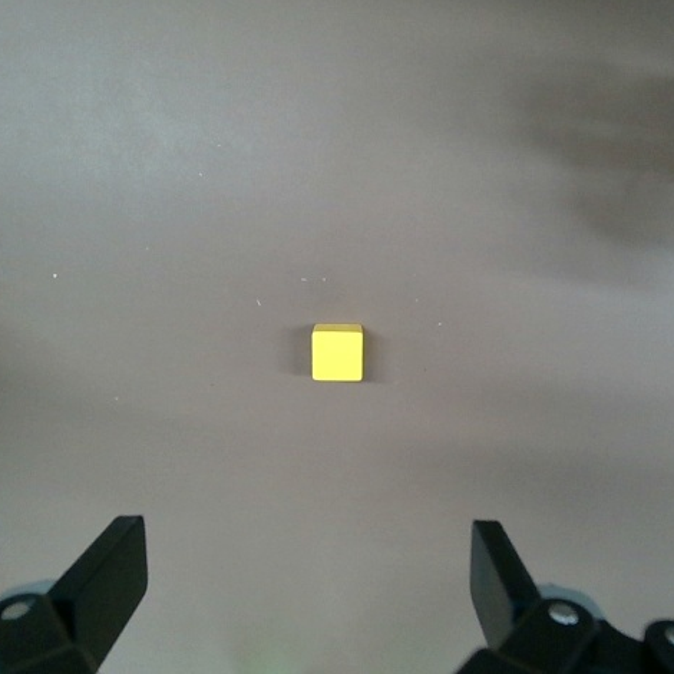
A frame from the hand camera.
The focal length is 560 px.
How much reach is still needed along the approach axis to get level with the block near <336, 352>? Reply in plain English.
Answer: The block near <336, 352> lies ahead of the gripper tips, along the gripper axis, by 38.6 centimeters.
